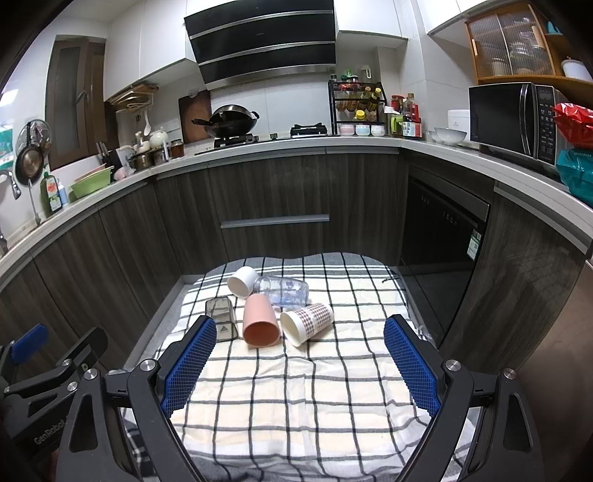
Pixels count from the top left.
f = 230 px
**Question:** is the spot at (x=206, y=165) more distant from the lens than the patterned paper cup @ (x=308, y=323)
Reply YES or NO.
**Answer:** YES

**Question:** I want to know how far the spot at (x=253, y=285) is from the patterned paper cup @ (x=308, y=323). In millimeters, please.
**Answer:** 203 millimeters

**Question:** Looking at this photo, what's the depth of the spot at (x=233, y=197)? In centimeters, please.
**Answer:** 113.3 centimeters

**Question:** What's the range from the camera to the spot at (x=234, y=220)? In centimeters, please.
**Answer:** 120.2 centimeters

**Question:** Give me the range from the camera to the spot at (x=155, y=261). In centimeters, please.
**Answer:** 114.2 centimeters

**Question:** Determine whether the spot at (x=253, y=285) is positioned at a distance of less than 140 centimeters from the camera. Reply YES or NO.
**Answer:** YES

